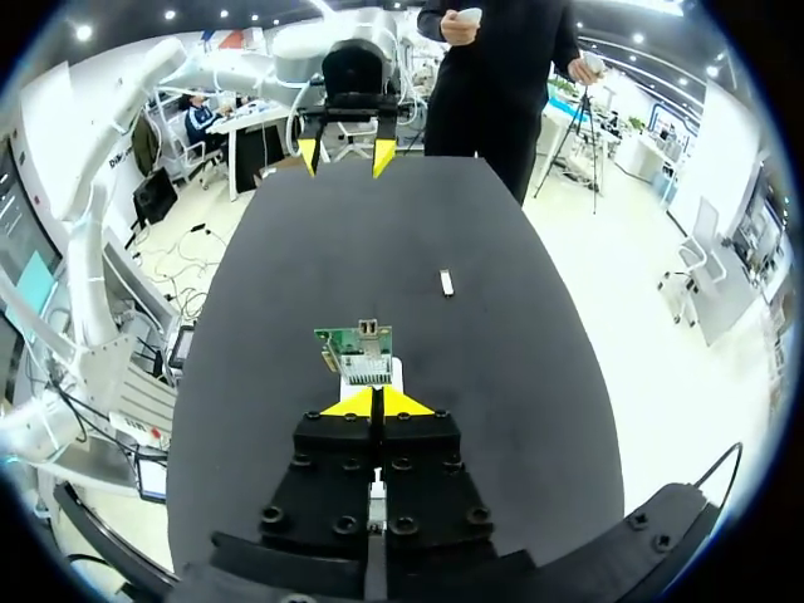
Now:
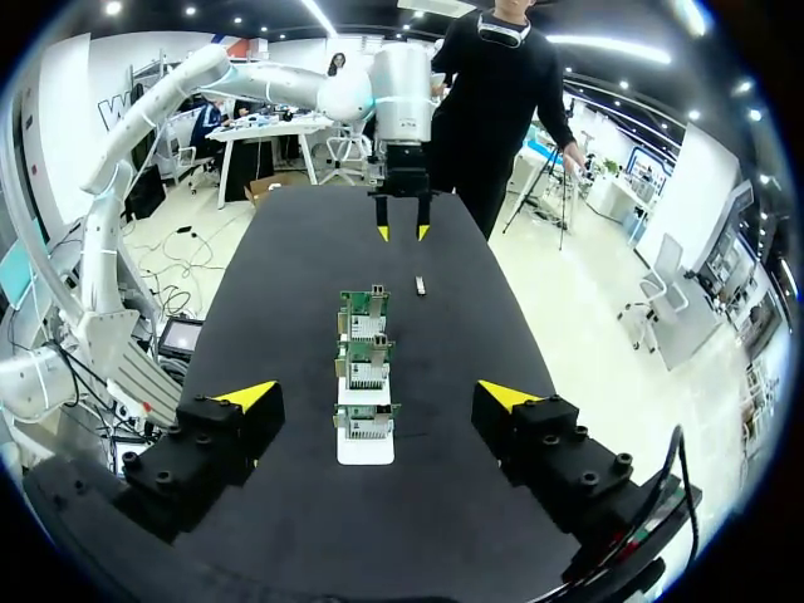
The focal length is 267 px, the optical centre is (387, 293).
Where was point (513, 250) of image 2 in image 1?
[545, 215]
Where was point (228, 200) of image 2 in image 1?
[240, 191]
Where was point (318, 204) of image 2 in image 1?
[314, 193]
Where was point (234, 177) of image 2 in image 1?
[243, 167]
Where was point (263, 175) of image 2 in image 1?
[272, 160]
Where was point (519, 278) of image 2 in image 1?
[555, 246]
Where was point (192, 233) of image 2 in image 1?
[206, 230]
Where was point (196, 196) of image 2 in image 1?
[208, 192]
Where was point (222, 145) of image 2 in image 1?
[225, 136]
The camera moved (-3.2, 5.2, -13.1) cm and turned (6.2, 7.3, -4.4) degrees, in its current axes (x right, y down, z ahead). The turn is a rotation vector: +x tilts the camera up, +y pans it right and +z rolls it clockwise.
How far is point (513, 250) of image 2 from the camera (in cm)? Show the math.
In image 1: (545, 215)
Lens distortion: too large to triangulate
Depth ≈ 212.4 cm
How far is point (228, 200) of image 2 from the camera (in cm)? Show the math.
In image 1: (240, 191)
Lens distortion: too large to triangulate
Depth ≈ 219.2 cm
